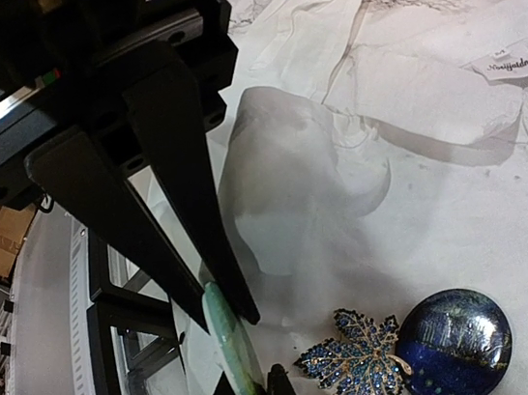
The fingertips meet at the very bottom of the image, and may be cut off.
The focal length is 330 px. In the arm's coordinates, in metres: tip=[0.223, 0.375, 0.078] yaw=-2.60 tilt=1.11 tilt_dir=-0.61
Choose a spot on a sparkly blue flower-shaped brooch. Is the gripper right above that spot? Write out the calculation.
Sparkly blue flower-shaped brooch: at (359, 361)
Where the gripper would land: (307, 376)
Gap right in the picture ≈ 0.019 m
Gap up in the picture ≈ 0.004 m
Picture right, in the arm's axes = (cos(yaw), sin(yaw)) = (cos(-2.60), sin(-2.60)) = (-0.857, -0.516)
Picture up, in the arm's axes = (-sin(yaw), cos(yaw)) = (0.516, -0.857)
Move = gap right * picture right + gap up * picture up = 0.019 * (-0.857, -0.516) + 0.004 * (0.516, -0.857) = (-0.014, -0.013) m
Goal = tip + move = (0.223, 0.375) + (-0.014, -0.013) = (0.209, 0.362) m
Length of the move = sqrt((-0.014)^2 + (-0.013)^2) = 0.019 m
Lined up (within 0.02 m)? 0.019 < 0.02, so yes
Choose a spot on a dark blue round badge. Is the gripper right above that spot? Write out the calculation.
Dark blue round badge: at (455, 340)
Where the gripper would land: (307, 376)
Gap right in the picture ≈ 0.056 m
Gap up in the picture ≈ 0.005 m
Picture right, in the arm's axes = (cos(yaw), sin(yaw)) = (cos(-2.60), sin(-2.60)) = (-0.857, -0.516)
Picture up, in the arm's axes = (-sin(yaw), cos(yaw)) = (0.516, -0.857)
Move = gap right * picture right + gap up * picture up = 0.056 * (-0.857, -0.516) + 0.005 * (0.516, -0.857) = (-0.045, -0.033) m
Goal = tip + move = (0.223, 0.375) + (-0.045, -0.033) = (0.178, 0.342) m
Length of the move = sqrt((-0.045)^2 + (-0.033)^2) = 0.056 m
Lined up (within 0.02 m)? 0.056 >= 0.02, so no
